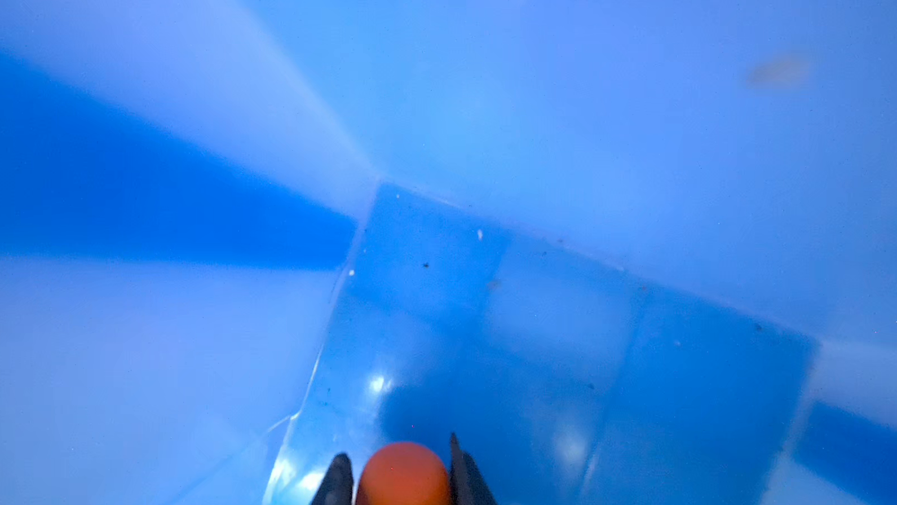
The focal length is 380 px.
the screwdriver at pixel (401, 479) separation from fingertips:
0.5 inches
